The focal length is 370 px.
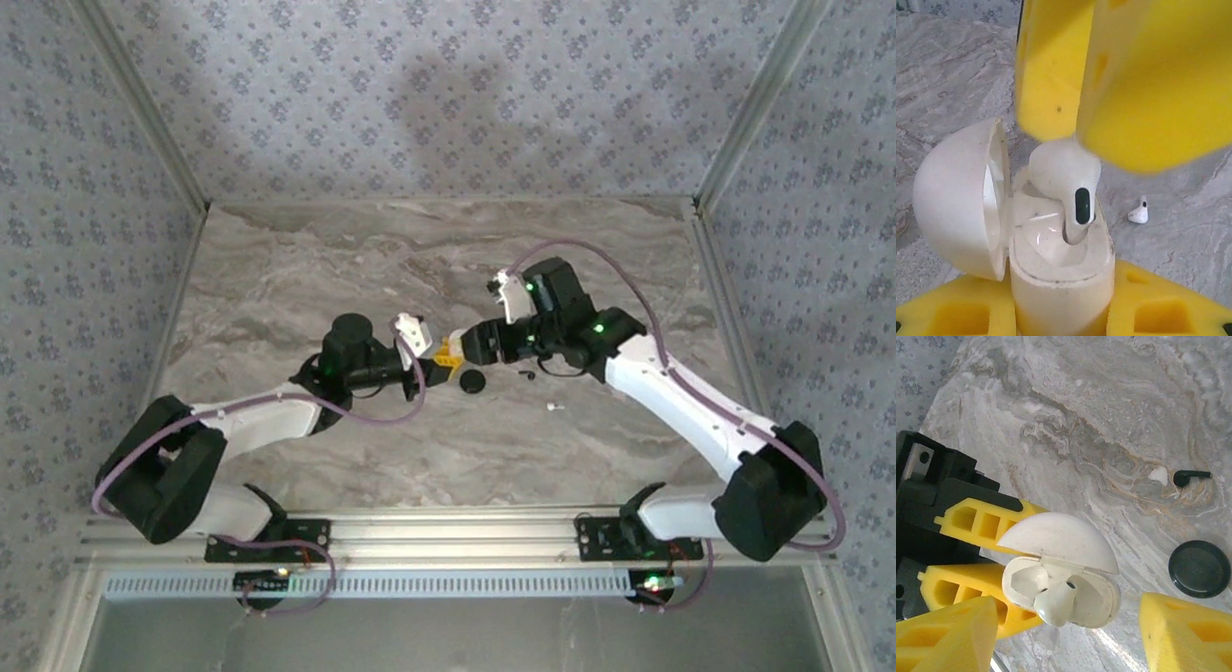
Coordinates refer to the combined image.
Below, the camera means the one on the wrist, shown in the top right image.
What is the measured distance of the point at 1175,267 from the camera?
0.291 metres

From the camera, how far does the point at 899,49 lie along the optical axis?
549 millimetres

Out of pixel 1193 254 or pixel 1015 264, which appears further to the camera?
pixel 1193 254

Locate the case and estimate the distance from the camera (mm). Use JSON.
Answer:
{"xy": [1060, 282], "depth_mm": 67}

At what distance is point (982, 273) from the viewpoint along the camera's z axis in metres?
0.073

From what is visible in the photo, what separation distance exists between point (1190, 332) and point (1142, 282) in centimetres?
1.5

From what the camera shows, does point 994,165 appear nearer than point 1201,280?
Yes

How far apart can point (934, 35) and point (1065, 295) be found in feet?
1.999

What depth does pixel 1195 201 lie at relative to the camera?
341 millimetres

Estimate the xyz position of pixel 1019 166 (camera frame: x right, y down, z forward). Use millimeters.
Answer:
(-44, -2, 368)

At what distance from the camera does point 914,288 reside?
10.64 inches

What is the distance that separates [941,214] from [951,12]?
77.0 centimetres

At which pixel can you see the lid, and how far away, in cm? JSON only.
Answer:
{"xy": [957, 202], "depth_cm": 6.7}

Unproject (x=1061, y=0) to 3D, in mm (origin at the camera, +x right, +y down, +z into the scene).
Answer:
(-1, -47, 101)

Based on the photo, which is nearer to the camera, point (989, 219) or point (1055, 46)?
point (989, 219)

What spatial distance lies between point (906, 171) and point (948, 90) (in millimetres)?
148

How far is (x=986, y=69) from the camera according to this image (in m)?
0.508

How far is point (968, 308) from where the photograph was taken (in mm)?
73

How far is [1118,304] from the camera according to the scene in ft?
0.242
